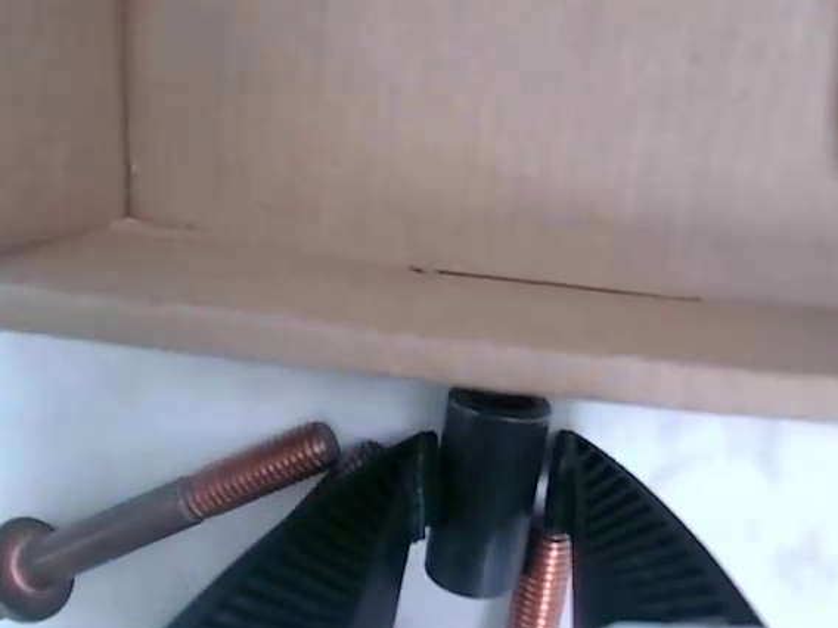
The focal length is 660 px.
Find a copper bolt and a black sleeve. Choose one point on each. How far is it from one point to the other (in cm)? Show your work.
Copper bolt: pixel (534, 611), depth: about 12.4 cm
Black sleeve: pixel (487, 494), depth: about 11.4 cm
Difference across the image: about 2.5 cm
Depth difference = 12.4 - 11.4 = 1.0 cm
Distance = sqrt(difference across the image^2 + depth difference^2) = sqrt(2.5^2 + 1.0^2) = 2.7 cm
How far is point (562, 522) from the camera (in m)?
0.108
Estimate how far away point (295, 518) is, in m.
0.100
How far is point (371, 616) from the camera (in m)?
0.091
